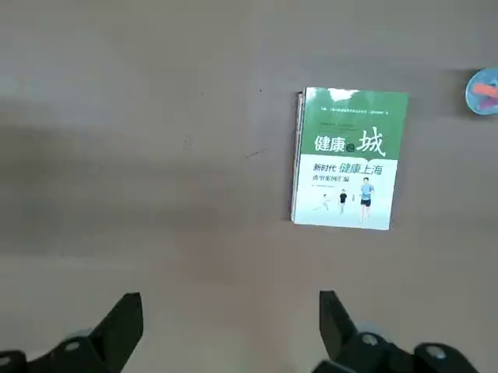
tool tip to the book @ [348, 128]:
430 mm
